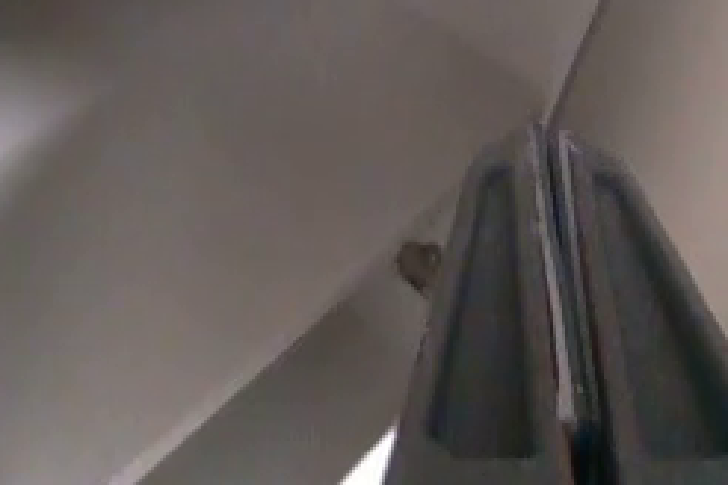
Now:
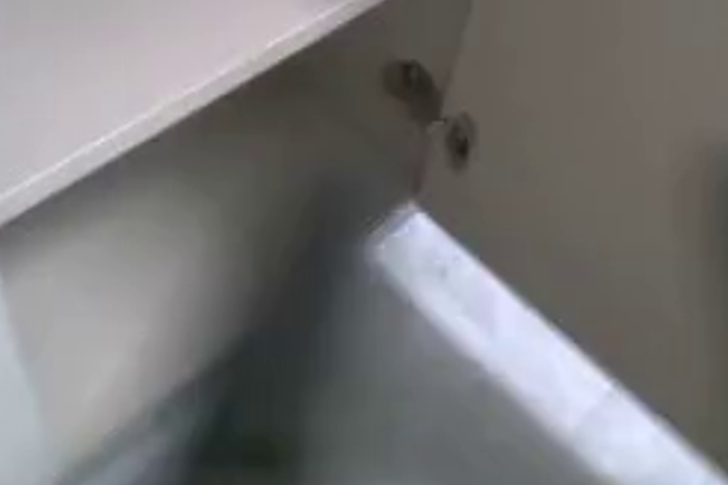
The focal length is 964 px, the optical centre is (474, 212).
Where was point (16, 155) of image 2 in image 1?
out of view
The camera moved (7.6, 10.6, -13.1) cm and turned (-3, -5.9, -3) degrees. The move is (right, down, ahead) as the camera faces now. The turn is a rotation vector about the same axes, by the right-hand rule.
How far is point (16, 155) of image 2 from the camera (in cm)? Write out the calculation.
In image 1: out of view, so can't triangulate
Depth: about 41.7 cm
